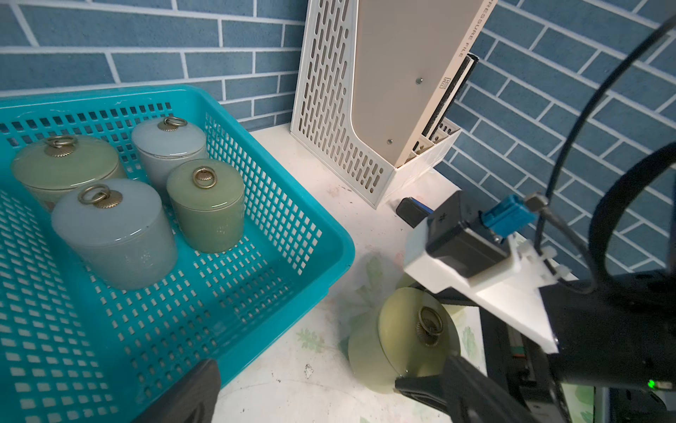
Camera distance of the tea canister seen at (111, 222)? Don't use digits.
Two hundred ten millimetres.
Please estimate the real-world length of the tea canister seen at (111, 222), taking its longest visible dimension. Don't use digits.
One hundred nine millimetres.
